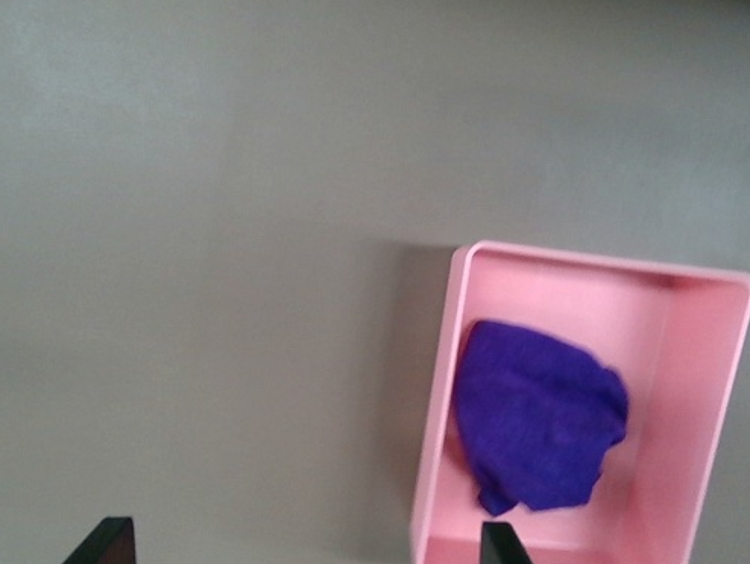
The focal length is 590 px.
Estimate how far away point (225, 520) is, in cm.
60.3
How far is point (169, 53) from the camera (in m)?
0.521
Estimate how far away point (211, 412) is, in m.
0.581
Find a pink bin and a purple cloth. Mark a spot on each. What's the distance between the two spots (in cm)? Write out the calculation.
Pink bin: pixel (668, 324), depth ≈ 57.9 cm
Purple cloth: pixel (542, 412), depth ≈ 56.3 cm
Offset across the image ≈ 15.6 cm
Depth offset = 57.9 − 56.3 = 1.6 cm
Distance = √(offset across the image² + depth offset²) = √(15.6² + 1.6²) = 15.7 cm
